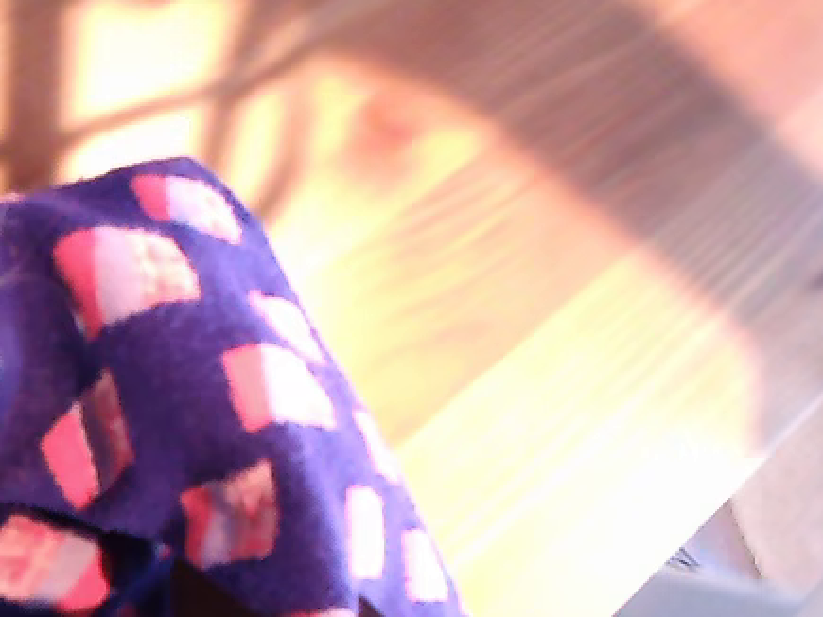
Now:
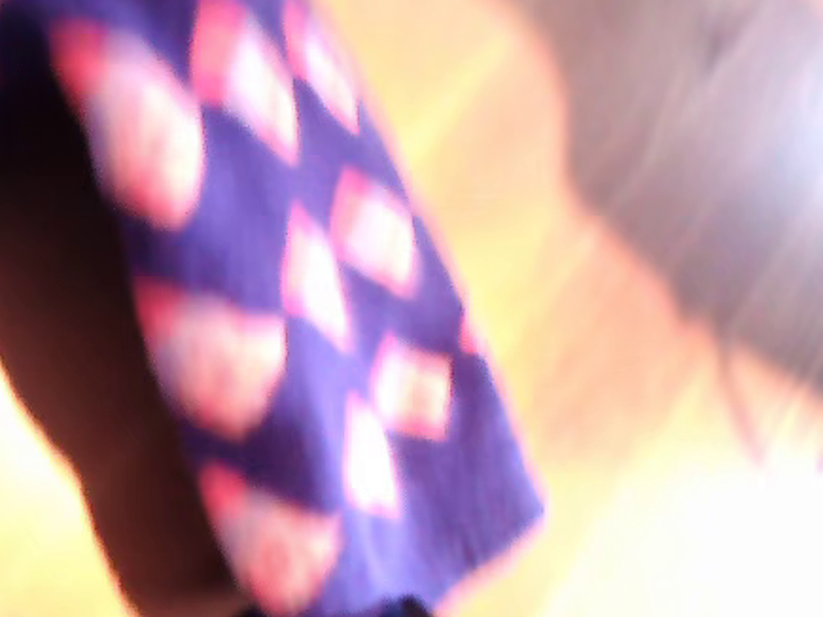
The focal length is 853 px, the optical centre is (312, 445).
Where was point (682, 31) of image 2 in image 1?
out of view
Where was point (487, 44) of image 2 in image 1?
out of view
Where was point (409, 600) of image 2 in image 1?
on the gripper
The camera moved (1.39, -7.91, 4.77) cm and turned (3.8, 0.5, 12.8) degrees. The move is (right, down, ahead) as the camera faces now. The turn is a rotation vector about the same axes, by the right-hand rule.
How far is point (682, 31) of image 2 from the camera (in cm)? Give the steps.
In image 1: out of view, so can't triangulate
Depth by eye ≈ 21.0 cm
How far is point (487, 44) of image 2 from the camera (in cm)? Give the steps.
In image 1: out of view, so can't triangulate
Depth by eye ≈ 18.3 cm
